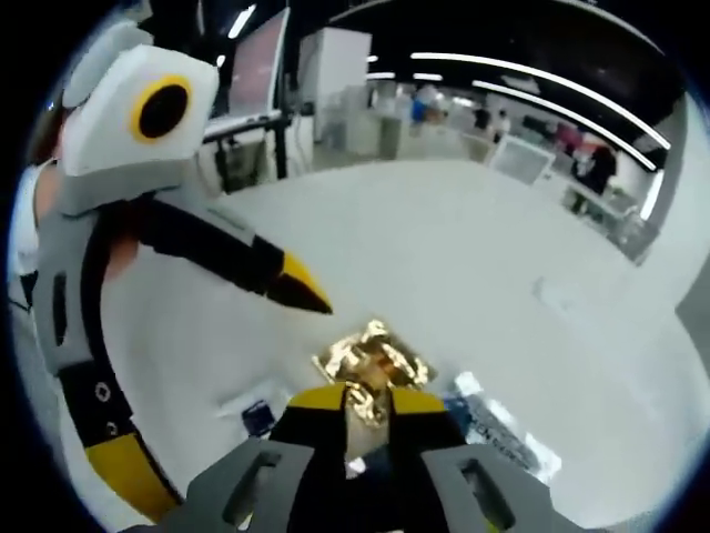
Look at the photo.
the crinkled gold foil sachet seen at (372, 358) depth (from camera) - 16 cm
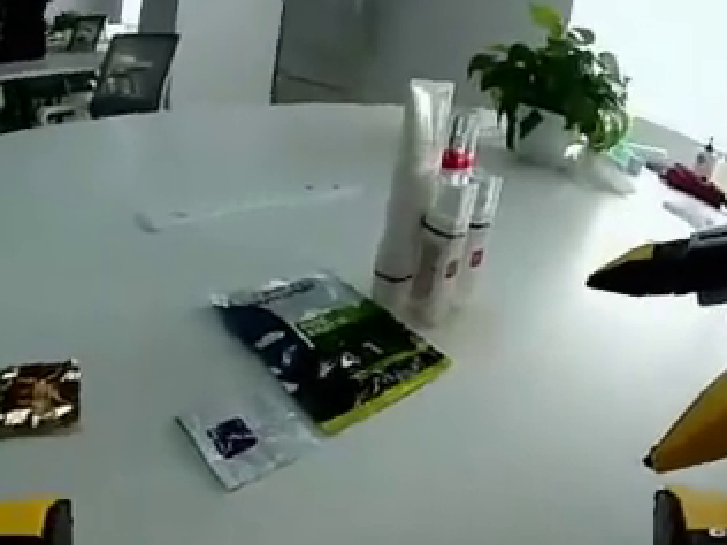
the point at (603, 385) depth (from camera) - 35 cm
